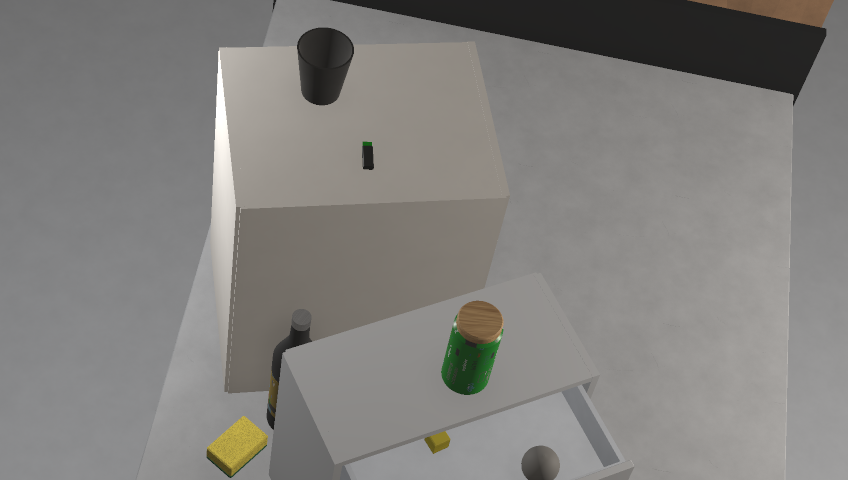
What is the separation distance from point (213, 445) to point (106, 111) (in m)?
1.820

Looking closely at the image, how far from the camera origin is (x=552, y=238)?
3085 mm

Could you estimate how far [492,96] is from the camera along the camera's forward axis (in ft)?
10.751

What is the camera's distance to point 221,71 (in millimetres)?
2541

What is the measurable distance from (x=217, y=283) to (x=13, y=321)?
1235 millimetres

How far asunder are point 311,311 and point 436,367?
285mm

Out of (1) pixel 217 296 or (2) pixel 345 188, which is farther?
(1) pixel 217 296

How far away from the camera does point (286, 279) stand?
255.1 cm

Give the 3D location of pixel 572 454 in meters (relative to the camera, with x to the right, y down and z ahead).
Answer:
(0.223, 0.321, 2.485)

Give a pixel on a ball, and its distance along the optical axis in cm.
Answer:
(540, 463), 240.6 cm

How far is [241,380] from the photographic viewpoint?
2771mm

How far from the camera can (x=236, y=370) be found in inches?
107.98

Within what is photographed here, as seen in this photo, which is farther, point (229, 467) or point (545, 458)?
point (229, 467)

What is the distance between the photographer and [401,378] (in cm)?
242.3

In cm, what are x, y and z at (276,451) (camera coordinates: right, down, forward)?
(-23.3, 33.5, 262.3)

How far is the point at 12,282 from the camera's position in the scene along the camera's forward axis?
3.969 meters

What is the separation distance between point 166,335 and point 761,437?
159.9cm

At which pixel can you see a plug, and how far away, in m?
(367, 156), 2.467 m

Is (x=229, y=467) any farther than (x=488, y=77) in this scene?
No
